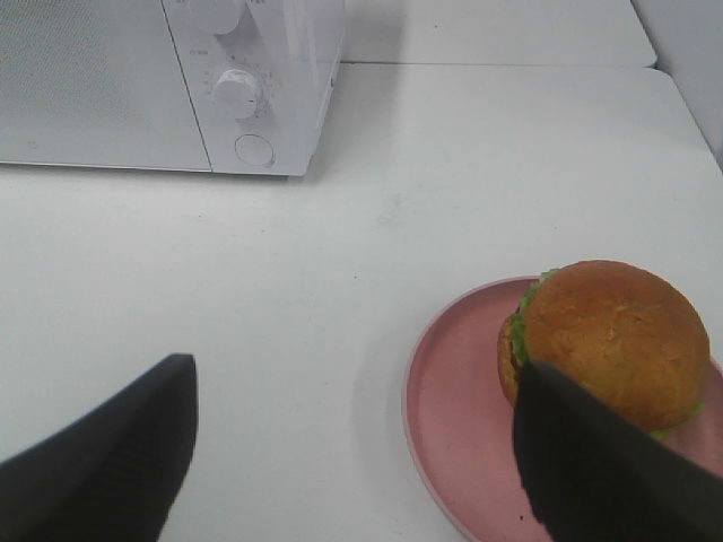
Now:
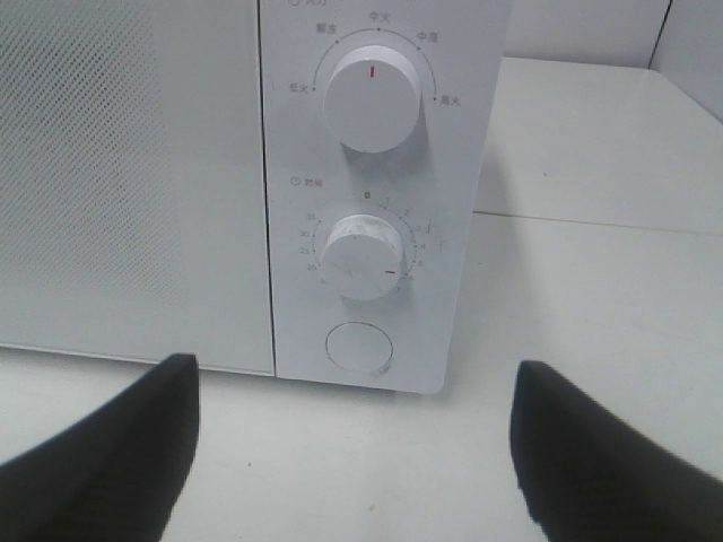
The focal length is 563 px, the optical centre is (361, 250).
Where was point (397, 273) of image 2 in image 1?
[254, 101]
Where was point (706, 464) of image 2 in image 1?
[455, 204]
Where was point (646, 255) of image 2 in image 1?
[485, 85]
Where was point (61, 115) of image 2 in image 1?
[62, 24]
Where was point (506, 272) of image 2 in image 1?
[380, 104]
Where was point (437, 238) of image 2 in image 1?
[277, 80]
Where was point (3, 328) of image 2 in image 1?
[55, 152]
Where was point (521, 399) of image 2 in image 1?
on the gripper
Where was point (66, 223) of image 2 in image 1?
[76, 86]
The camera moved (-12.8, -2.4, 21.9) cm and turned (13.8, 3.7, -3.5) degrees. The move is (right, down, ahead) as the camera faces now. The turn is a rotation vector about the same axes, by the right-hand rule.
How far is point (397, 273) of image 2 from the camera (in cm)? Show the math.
In image 1: (254, 101)
Lens distortion: small
Without the rotation = (254, 101) rotated by (-13.8, -3.7, 3.5) degrees = (225, 232)
Parallax in x = 225 - 397 = -172 px
Pixels from centre = 225 - 361 = -136 px
Depth = (focal length × move right - pixels from centre × move ahead) / parallax = (563 × (-12.8) - (-136) × 21.9) / (-172) = (-7206.4 - (-2978.4)) / (-172) = -4228 / (-172) = 24.6 cm
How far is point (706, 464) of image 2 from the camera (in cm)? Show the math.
In image 1: (455, 204)
Lens distortion: small
Without the rotation = (455, 204) rotated by (-13.8, -3.7, 3.5) degrees = (417, 345)
Parallax in x = 417 - 706 = -289 px
Pixels from centre = 417 - 361 = 56 px
Depth = (focal length × move right - pixels from centre × move ahead) / parallax = (563 × (-12.8) - 56 × 21.9) / (-289) = (-7206.4 - 1226.4) / (-289) = -8432.8 / (-289) = 29.2 cm
